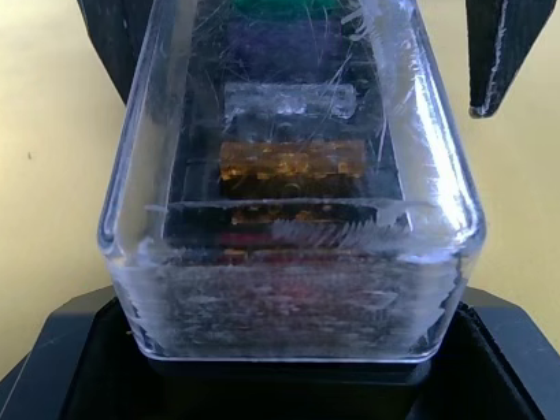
Tell me the distance from the viewpoint to pixel (349, 153).
Answer: 7.1 centimetres
Distance of pixel (278, 103) from the lens?
Answer: 7.8 centimetres
Estimate how far from the lens pixel (126, 14) is.
Answer: 9.3 centimetres
